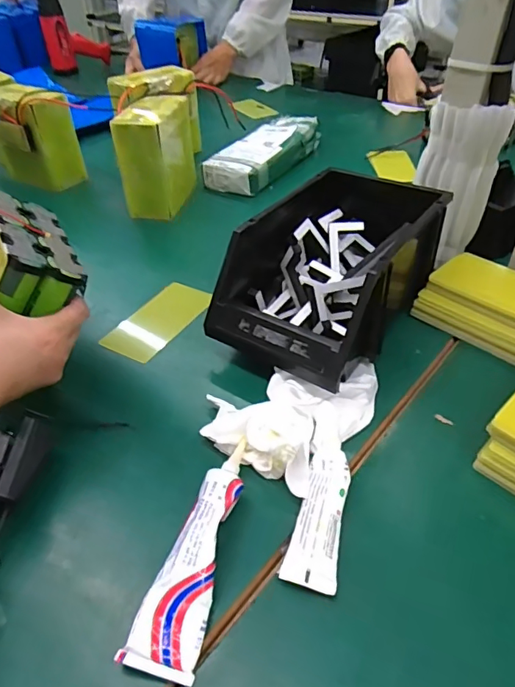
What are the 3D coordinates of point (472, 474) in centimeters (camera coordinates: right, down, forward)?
(17.9, 10.9, 40.6)

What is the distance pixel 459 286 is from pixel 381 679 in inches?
15.12

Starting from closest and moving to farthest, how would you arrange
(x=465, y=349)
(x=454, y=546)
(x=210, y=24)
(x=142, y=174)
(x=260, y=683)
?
1. (x=260, y=683)
2. (x=454, y=546)
3. (x=465, y=349)
4. (x=142, y=174)
5. (x=210, y=24)

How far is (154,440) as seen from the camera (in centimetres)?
45.7

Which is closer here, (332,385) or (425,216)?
(332,385)

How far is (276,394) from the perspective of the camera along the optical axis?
46.6cm

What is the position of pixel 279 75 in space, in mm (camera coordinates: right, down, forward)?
(67, -824, 1499)

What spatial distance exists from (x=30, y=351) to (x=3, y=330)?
0.085 ft

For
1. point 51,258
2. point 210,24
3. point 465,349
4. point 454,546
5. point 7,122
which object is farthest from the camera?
point 210,24

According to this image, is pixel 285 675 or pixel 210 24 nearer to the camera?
pixel 285 675

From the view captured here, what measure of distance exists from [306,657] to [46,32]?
5.373 ft

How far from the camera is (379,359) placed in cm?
50.7

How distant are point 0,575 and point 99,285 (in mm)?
371

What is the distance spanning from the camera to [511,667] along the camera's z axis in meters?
0.314

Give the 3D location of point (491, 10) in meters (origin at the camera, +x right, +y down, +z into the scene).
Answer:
(0.208, -0.296, 0.433)

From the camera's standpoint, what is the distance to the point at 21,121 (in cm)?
77.3

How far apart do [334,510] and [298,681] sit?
0.110 metres

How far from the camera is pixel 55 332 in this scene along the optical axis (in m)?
0.416

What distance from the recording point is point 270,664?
305 mm

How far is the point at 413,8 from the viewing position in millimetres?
1158

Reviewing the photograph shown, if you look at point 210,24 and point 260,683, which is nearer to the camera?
point 260,683

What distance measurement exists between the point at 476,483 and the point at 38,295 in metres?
0.402

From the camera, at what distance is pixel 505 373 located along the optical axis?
0.476 meters
